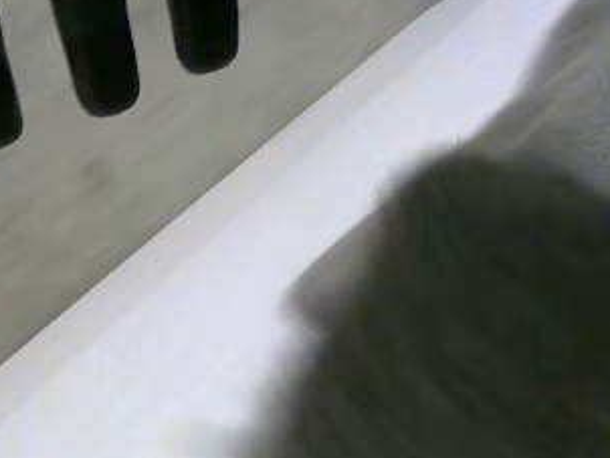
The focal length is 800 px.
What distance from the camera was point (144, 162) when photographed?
0.680 m

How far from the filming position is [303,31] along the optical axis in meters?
0.796

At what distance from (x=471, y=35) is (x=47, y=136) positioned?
335 mm

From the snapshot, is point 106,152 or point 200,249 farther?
point 106,152

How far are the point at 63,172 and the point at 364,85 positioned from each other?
262 millimetres

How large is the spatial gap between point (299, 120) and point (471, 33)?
180mm

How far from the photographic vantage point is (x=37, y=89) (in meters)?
0.634

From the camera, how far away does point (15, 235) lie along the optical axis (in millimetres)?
608

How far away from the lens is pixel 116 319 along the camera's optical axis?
0.489m

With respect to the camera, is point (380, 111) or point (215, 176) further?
point (215, 176)

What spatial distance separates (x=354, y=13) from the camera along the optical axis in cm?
83.5

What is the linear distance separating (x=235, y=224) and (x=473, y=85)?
16.8 cm

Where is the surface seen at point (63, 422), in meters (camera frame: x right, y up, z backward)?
(-0.115, -0.092, -0.361)

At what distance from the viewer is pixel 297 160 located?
59.0 cm

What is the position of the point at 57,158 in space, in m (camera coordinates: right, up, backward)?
(-0.201, 0.058, -0.636)

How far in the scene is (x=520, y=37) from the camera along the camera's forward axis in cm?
53.3

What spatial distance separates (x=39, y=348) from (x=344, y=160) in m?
0.254

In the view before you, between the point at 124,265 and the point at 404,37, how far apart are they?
1.199 feet

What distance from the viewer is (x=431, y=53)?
64.0cm

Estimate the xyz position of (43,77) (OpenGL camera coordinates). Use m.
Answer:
(-0.212, 0.123, -0.638)
